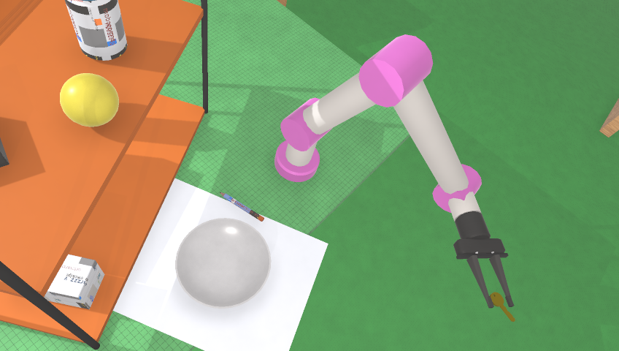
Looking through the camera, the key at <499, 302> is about 754 mm away.
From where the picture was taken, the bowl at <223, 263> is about 775 mm away.
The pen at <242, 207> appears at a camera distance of 836 mm.
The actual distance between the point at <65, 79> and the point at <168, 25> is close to 180 mm.
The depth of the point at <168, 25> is 678 mm.
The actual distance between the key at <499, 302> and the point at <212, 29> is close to 900 mm.
